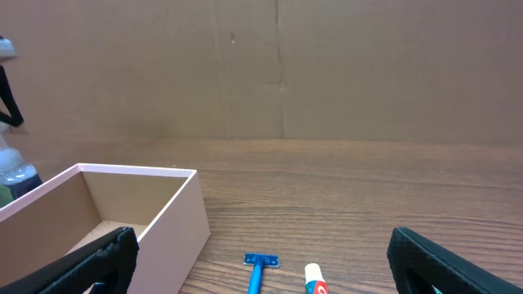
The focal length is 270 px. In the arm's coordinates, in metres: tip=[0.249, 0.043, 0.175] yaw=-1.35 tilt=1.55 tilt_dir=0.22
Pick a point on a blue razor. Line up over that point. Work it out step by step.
Blue razor: at (262, 260)
Where the gripper would land: below the image
Offset right in the image ≈ -0.010 m
Offset up in the image ≈ 0.152 m
Image right, in the arm's axes = (cos(yaw), sin(yaw)) = (cos(-1.35), sin(-1.35)) = (0.219, -0.976)
Image up, in the arm's axes = (-sin(yaw), cos(yaw)) = (0.976, 0.219)
Move = offset right * image right + offset up * image up = -0.010 * (0.219, -0.976) + 0.152 * (0.976, 0.219) = (0.146, 0.043) m
Target = tip + move = (0.249, 0.043) + (0.146, 0.043) = (0.395, 0.086) m
Distance to move = sqrt(0.146^2 + 0.043^2) = 0.152 m
Lined up already (within 0.02 m)? 0.152 >= 0.02, so no
